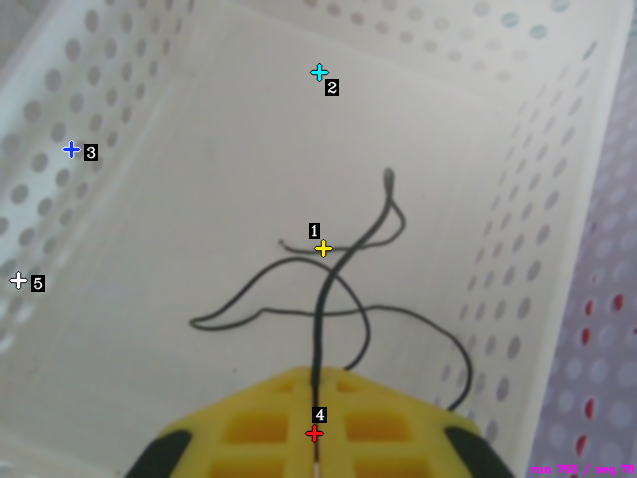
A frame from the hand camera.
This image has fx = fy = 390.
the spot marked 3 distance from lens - 17.3 centimetres
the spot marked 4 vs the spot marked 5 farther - the spot marked 5
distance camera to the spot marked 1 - 20.9 centimetres
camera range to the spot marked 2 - 23.2 centimetres
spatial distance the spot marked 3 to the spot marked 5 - 6.3 centimetres
